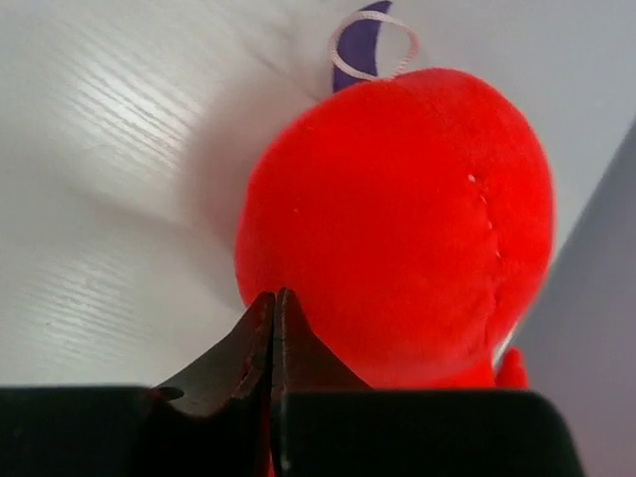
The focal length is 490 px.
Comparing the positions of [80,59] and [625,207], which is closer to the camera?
[80,59]

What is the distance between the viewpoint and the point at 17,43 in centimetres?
15.3

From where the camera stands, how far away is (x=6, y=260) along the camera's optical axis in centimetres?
16.8

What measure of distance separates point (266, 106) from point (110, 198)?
7.4cm

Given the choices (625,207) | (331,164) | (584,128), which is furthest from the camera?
(625,207)

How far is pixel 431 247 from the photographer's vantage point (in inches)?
6.21

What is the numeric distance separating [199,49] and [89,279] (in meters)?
0.099

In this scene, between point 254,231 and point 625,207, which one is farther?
point 625,207

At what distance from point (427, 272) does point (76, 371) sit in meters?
0.144

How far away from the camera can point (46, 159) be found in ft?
0.545

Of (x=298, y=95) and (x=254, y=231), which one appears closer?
(x=254, y=231)

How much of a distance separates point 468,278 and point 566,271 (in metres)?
0.241

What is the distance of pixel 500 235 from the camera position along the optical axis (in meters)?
0.164

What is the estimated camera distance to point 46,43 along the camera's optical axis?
157 mm

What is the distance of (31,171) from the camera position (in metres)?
0.164

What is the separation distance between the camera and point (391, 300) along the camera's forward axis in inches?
6.12

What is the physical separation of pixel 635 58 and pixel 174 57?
1.014 feet

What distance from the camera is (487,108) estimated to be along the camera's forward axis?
0.548 ft

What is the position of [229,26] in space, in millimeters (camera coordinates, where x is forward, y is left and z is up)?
(187, 35, 82)

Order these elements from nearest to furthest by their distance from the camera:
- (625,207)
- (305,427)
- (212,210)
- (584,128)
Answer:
(305,427)
(212,210)
(584,128)
(625,207)

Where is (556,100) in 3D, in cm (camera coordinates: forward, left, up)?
(30.0, -14.5, 8.4)

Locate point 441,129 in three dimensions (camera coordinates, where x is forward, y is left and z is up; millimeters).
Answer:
(159, -40, 35)

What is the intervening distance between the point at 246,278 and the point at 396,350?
0.179 feet
